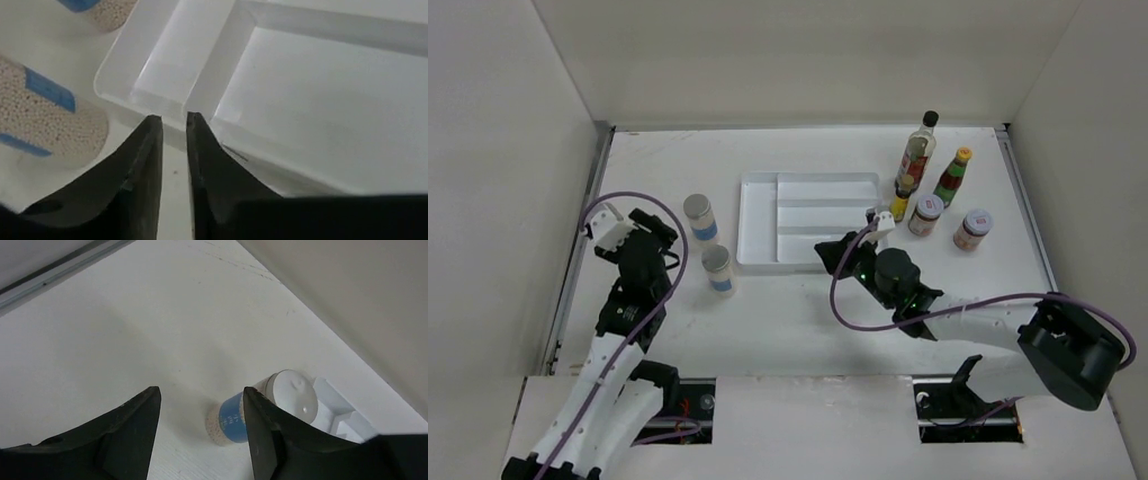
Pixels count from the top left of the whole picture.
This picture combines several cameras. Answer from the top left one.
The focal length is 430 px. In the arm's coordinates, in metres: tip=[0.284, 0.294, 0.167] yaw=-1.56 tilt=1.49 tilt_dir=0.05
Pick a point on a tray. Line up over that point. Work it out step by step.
Tray: at (363, 18)
Where the gripper would land: (309, 218)
Gap right in the picture ~ 0.062 m
Gap up in the picture ~ 0.101 m
Picture right, in the arm's axes = (cos(yaw), sin(yaw)) = (cos(-1.56), sin(-1.56)) = (0.011, -1.000)
Picture up, in the arm's axes = (-sin(yaw), cos(yaw)) = (1.000, 0.011)
Move = gap right * picture right + gap up * picture up = 0.062 * (0.011, -1.000) + 0.101 * (1.000, 0.011) = (0.102, -0.061) m
Target = tip + move = (0.284, 0.294) + (0.102, -0.061) = (0.386, 0.233) m
Distance to move = sqrt(0.102**2 + (-0.061)**2) = 0.119 m
Lined up before the move (within 0.02 m)? 0.119 >= 0.02, so no
